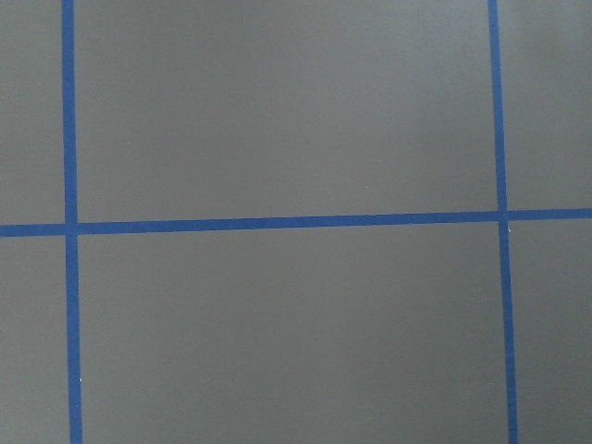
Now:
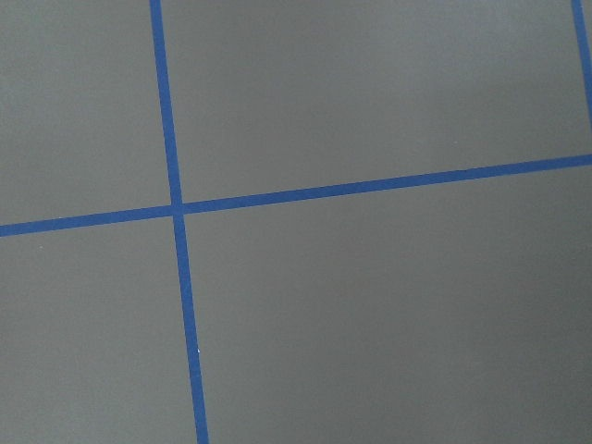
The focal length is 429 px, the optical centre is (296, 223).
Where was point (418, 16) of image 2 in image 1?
[343, 56]
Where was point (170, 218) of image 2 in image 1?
[63, 238]
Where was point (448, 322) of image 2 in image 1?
[341, 364]
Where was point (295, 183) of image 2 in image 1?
[201, 213]
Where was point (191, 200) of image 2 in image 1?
[87, 220]
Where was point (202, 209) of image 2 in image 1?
[98, 231]
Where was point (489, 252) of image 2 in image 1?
[388, 298]
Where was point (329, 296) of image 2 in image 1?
[225, 331]
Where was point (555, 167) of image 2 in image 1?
[459, 221]
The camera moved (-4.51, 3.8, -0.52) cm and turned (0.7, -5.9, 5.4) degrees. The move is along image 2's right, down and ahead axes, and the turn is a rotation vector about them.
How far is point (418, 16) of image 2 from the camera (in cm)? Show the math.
In image 1: (343, 56)
Lens distortion: small
Without the rotation = (343, 56) rotated by (-0.7, 5.9, -5.4) degrees = (372, 54)
Disparity in x = 372 - 418 = -46 px
Pixels from centre = 372 - 296 = 76 px
Depth = (focal length · move right - pixels from centre · move ahead) / disparity = (429 · (-4.51) - 76 · (-0.52)) / (-46) = (-1934.79 - (-39.52)) / (-46) = -1895.27 / (-46) = 41.2 cm
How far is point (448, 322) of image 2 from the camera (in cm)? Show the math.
In image 1: (341, 364)
Lens distortion: small
Without the rotation = (341, 364) rotated by (-0.7, 5.9, -5.4) degrees = (400, 365)
Disparity in x = 400 - 448 = -48 px
Pixels from centre = 400 - 296 = 104 px
Depth = (focal length · move right - pixels from centre · move ahead) / disparity = (429 · (-4.51) - 104 · (-0.52)) / (-48) = (-1934.79 - (-54.08)) / (-48) = -1880.71 / (-48) = 39.2 cm
